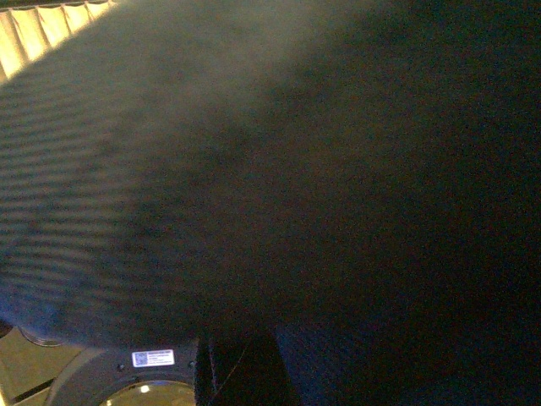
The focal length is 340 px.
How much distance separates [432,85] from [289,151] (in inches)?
0.99

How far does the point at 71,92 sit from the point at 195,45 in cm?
2.5

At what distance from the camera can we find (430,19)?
0.05m

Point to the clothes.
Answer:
(296,187)

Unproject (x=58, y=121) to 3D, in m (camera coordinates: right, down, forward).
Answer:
(-0.038, -0.016, 0.060)

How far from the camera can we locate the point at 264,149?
0.189 ft

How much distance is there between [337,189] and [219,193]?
0.80 inches

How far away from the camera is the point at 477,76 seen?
0.05m

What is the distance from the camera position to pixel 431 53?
0.05 metres

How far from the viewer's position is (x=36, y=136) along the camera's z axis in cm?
6.1

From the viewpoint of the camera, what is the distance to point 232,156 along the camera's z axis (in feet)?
0.19

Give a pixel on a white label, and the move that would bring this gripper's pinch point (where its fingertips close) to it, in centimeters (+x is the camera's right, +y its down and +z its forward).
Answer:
(153,358), offset (-19.8, 22.3, 44.2)

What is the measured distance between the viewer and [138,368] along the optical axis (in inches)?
21.17

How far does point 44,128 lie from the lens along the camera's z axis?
61 millimetres

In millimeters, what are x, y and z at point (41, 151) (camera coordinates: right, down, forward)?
(-42, -10, 61)
